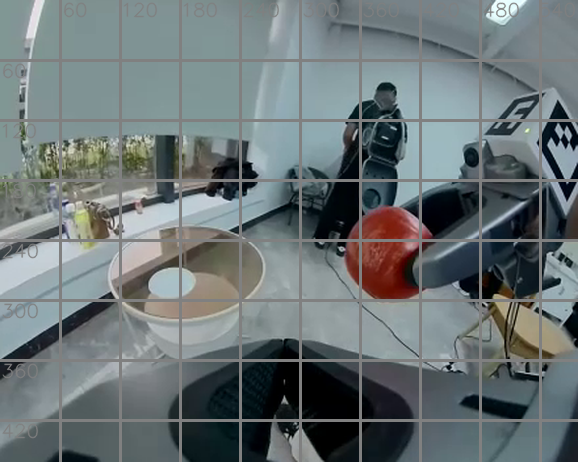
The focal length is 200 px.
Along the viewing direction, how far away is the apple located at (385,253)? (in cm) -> 13
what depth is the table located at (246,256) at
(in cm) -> 91
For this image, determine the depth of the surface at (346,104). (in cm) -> 246
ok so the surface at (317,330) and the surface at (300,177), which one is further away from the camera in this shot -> surface at (300,177)
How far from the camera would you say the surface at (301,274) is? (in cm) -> 163
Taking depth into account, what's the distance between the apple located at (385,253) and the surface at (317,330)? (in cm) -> 119
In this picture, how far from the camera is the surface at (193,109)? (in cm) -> 124
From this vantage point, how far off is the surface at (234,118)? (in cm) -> 166
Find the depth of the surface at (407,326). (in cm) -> 128
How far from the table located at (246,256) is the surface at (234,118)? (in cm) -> 140
